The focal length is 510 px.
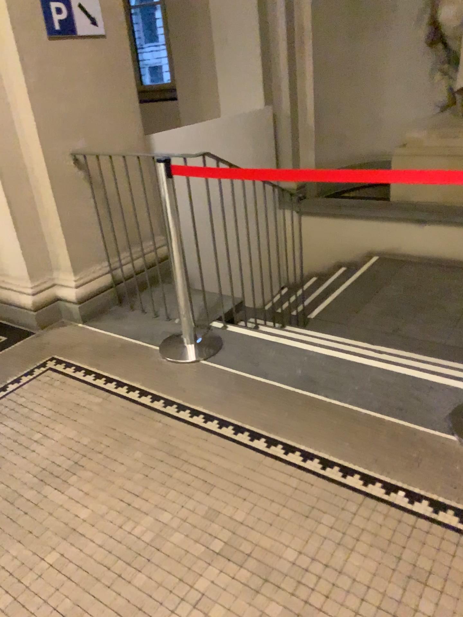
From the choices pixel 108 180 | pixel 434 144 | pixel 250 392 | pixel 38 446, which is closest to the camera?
pixel 38 446

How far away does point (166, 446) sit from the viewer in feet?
6.80

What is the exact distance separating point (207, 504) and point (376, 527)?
57 cm

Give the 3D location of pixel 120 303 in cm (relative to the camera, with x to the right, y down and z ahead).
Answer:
(-74, 1, 342)

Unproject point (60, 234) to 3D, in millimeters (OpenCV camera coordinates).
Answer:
(-1036, -414, 3088)

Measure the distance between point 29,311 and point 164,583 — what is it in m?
2.11

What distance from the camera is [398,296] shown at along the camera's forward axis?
4.22 meters

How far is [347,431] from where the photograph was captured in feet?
6.71

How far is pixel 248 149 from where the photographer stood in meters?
4.78

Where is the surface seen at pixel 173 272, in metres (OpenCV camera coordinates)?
(-0.30, -0.15, 2.64)

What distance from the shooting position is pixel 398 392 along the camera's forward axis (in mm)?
2227

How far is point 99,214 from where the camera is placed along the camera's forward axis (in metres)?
3.17

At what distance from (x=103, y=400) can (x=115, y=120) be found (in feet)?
6.09

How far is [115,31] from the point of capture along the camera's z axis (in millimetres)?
3156

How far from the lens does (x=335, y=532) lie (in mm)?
1616

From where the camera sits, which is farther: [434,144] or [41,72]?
[434,144]

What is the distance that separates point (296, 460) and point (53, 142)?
88.4 inches

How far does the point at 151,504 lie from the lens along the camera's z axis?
5.89 feet

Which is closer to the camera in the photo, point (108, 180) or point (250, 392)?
point (250, 392)

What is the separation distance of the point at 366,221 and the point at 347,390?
301 cm

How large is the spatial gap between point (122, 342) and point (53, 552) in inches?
55.5

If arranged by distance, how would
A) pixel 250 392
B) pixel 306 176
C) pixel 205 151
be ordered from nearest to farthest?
1. pixel 306 176
2. pixel 250 392
3. pixel 205 151

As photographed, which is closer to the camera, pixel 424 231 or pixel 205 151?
pixel 205 151
